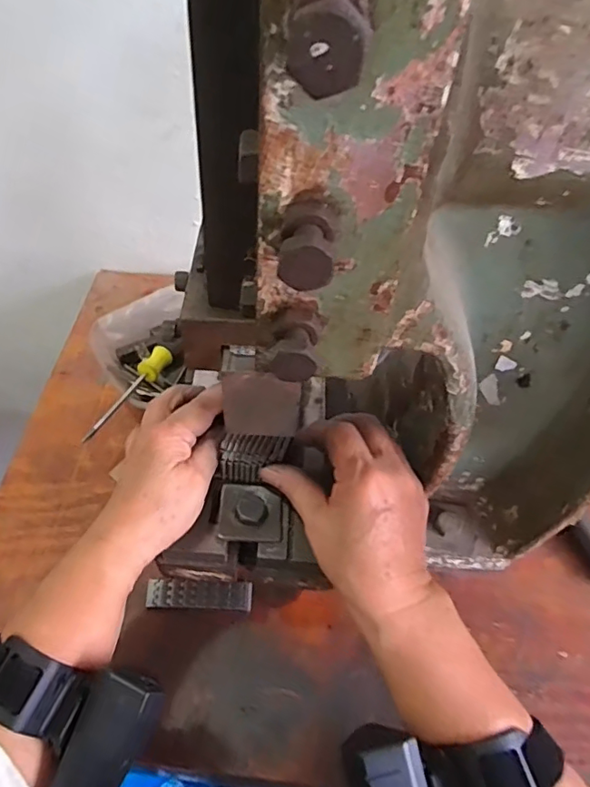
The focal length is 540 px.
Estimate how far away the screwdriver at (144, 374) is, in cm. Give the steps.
Opposite edges: (169, 349), (81, 440)
True span across the line of sight: about 11.5 cm
Apparent span = sqrt((169 - 81)^2 + (440 - 349)^2) = 127 px
Depth = focal length * true span / apparent span = 540 * 11.5 / 127 = 48.9 cm
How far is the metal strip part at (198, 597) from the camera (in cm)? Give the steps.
Opposite edges: (146, 592), (252, 596)
True span across the line of sight: about 8.2 cm
Apparent span = sqrt((252 - 146)^2 + (596 - 592)^2) = 106 px
Depth = focal length * true span / apparent span = 540 * 8.2 / 106 = 41.8 cm
